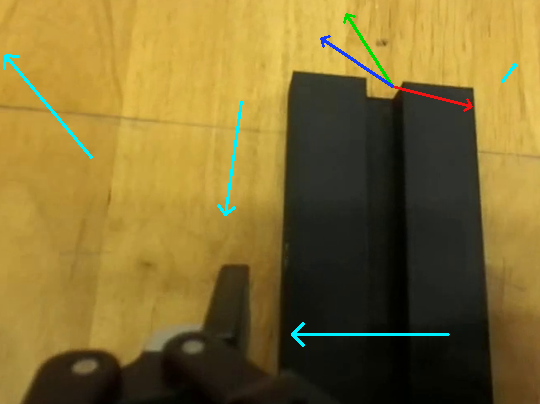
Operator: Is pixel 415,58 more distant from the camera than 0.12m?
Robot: Yep.
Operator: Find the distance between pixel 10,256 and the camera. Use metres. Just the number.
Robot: 0.190
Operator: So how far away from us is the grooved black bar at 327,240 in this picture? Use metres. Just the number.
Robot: 0.181
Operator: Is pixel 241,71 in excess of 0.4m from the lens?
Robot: Nope.
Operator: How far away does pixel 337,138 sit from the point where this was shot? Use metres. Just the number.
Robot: 0.192
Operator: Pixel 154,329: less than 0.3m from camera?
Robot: Yep.
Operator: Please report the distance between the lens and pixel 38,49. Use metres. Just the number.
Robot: 0.211
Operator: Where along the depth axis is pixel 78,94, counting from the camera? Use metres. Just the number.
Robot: 0.208
